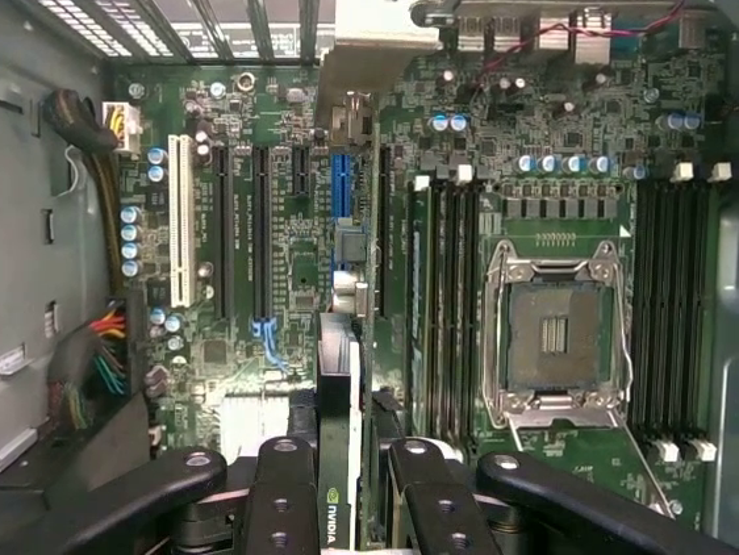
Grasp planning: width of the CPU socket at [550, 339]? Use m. 0.080 metres
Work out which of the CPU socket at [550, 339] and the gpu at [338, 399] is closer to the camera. The gpu
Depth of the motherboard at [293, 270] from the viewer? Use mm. 274 millimetres
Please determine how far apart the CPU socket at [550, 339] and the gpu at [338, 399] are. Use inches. 7.5 inches
